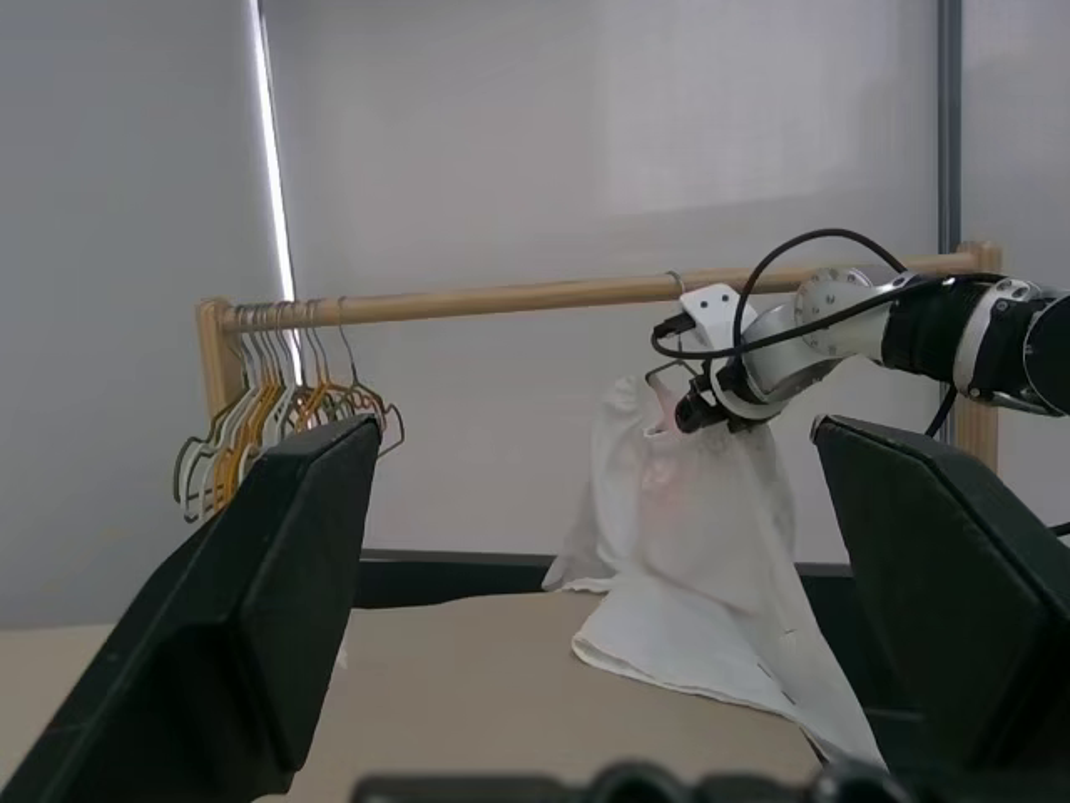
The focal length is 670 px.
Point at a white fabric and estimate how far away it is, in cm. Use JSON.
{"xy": [686, 527], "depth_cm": 62.4}
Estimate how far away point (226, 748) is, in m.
0.065
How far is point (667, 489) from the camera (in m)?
0.641
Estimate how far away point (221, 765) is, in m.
0.065
